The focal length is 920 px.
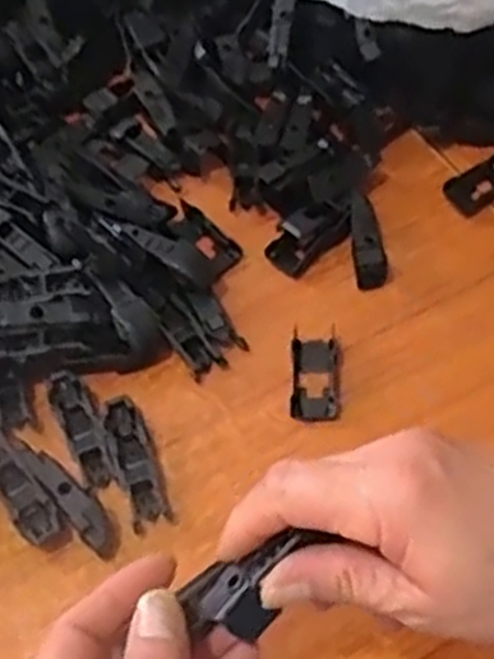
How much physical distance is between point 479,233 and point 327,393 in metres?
0.143

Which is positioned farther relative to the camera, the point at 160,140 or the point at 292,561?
the point at 160,140

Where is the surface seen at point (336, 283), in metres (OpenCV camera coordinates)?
(0.051, -0.025, 0.525)

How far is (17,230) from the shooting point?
1.752ft

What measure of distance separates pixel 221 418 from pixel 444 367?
12.0 centimetres

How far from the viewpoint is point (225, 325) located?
502mm

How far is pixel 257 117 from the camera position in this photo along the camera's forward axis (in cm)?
59.2

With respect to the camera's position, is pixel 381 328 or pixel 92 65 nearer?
pixel 381 328

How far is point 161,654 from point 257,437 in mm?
168

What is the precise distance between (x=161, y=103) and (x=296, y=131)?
0.303ft

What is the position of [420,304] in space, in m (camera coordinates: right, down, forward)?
(0.096, -0.014, 0.511)

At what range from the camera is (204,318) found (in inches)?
19.91

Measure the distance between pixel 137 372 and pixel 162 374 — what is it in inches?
0.55

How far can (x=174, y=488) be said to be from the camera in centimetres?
45.8

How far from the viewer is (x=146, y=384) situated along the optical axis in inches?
19.54

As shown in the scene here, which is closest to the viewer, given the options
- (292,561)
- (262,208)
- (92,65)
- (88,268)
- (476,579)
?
(476,579)

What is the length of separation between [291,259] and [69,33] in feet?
0.827

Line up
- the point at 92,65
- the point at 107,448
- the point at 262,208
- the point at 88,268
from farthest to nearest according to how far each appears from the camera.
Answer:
the point at 92,65
the point at 262,208
the point at 88,268
the point at 107,448

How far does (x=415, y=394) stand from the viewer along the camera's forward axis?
0.469 meters

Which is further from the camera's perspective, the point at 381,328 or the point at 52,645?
the point at 381,328

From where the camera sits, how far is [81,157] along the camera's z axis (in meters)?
0.569

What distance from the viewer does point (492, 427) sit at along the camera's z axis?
0.457 m

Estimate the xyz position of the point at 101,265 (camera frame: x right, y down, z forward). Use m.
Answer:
(-0.078, -0.034, 0.515)
